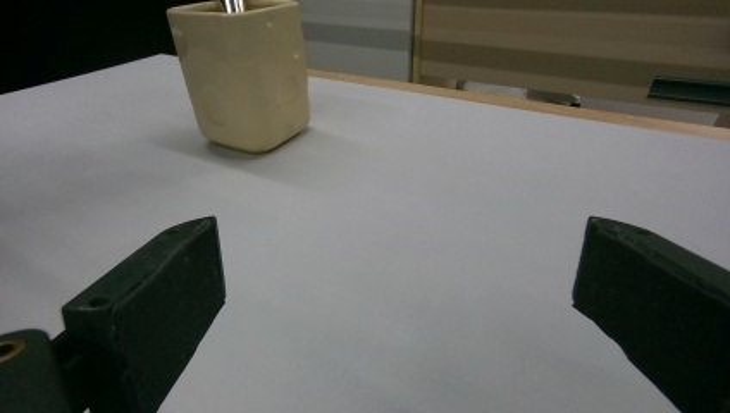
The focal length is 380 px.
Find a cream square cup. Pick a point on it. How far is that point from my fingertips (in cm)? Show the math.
Where the fingertips would meet: pixel (393, 228), depth: about 11.2 cm
Cream square cup: pixel (241, 57), depth: about 26.8 cm
Forward = object depth - fingertip depth = 26.8 - 11.2 = 15.6 cm
Right of the fingertips: about -9.7 cm
Down from the fingertips: about -11.3 cm
Distance = sqrt(forward^2 + right^2 + down^2) = sqrt(15.6^2 + (-9.7)^2 + (-11.3)^2) = 21.6 cm
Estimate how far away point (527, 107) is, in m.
0.446
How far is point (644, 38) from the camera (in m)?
1.113
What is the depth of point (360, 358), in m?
0.160
